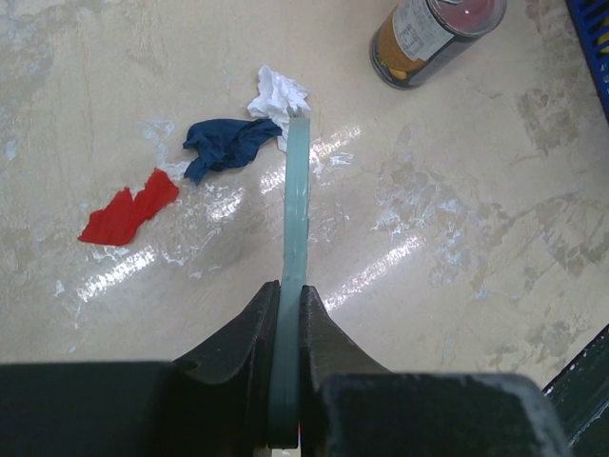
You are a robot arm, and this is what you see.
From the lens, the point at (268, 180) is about 35.2 cm away.
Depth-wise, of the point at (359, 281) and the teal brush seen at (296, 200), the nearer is the teal brush seen at (296, 200).
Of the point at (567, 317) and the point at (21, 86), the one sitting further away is the point at (567, 317).
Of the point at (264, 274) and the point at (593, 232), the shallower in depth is the point at (264, 274).
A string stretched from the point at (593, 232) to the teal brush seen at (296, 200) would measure 45.6 cm.
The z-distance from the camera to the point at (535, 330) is 42.4 cm.
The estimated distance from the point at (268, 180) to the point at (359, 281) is 13.3 cm.
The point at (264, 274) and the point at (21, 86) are 25.6 cm apart.
